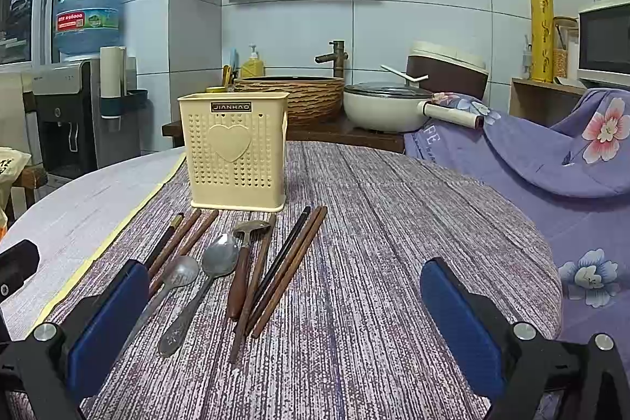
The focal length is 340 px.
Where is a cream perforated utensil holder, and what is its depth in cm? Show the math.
Pixel: (233, 132)
Edge pixels: (186, 151), (284, 151)
Size in pixels = 284 - 186 = 98 px
Physical size: about 13.3 cm
Depth = focal length * physical size / size in pixels = 340 * 13.3 / 98 = 46.1 cm
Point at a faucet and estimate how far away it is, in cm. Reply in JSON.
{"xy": [339, 56], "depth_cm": 123.6}
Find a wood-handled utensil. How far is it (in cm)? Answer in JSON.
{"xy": [272, 218], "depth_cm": 42.2}
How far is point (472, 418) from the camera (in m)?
0.136
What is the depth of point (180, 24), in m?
1.135
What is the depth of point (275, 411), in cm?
16.4
